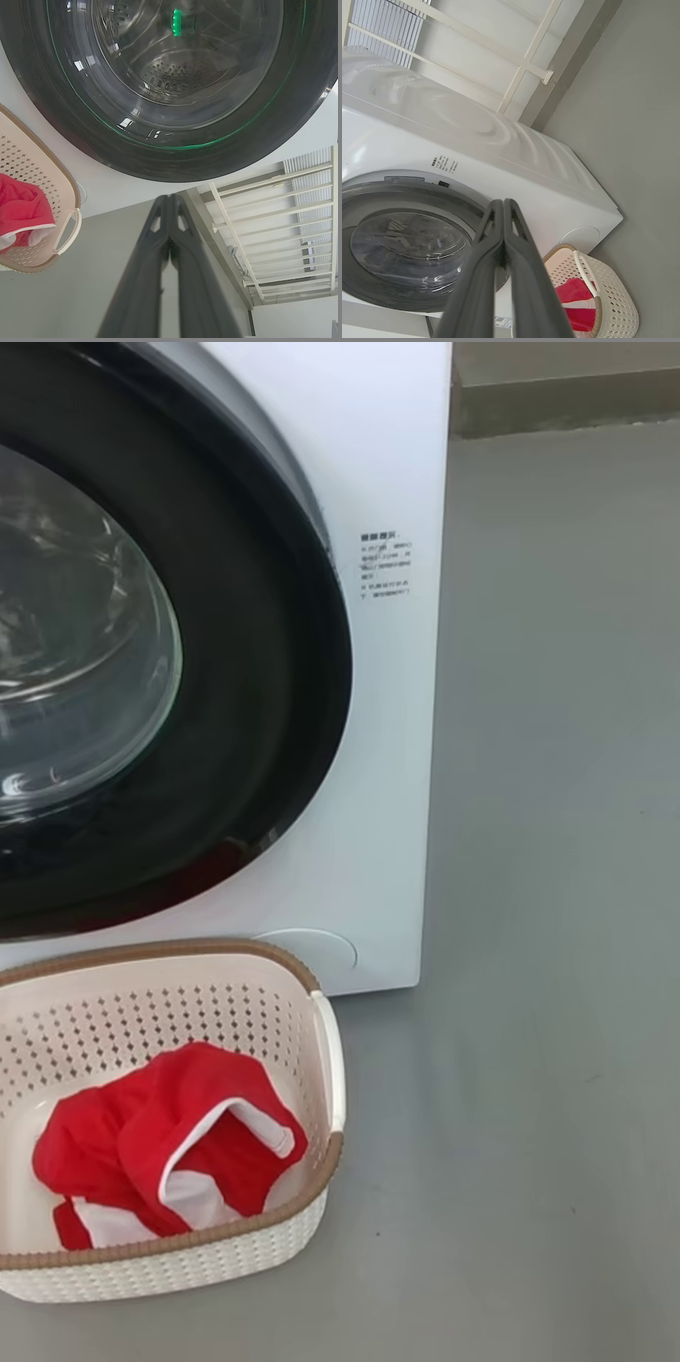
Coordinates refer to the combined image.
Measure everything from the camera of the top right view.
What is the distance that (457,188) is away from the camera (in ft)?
1.58

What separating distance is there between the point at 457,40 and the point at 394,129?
1.10 meters

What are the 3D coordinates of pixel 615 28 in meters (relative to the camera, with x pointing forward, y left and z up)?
(1.078, -0.455, 0.619)

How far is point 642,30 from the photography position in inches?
35.06

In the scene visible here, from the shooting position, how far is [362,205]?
1.442ft

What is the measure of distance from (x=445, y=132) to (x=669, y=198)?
20.52 inches

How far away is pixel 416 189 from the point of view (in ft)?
1.38

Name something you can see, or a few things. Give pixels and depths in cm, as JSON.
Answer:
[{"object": "basket", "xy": [618, 305], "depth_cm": 45.3}, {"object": "machine", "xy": [477, 131], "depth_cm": 59.9}]

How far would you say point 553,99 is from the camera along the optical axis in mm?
1277

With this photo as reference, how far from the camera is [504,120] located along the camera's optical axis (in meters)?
0.84

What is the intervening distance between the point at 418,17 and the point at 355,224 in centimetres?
117.8

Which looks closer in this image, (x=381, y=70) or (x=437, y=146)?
(x=437, y=146)

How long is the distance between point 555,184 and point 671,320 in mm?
345

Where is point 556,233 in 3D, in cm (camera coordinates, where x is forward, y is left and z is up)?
(58.4, -11.5, -16.2)

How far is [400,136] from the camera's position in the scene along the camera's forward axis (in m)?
0.42

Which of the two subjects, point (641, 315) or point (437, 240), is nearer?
point (641, 315)

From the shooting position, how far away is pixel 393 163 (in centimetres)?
43.9

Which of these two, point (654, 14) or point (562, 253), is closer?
point (562, 253)
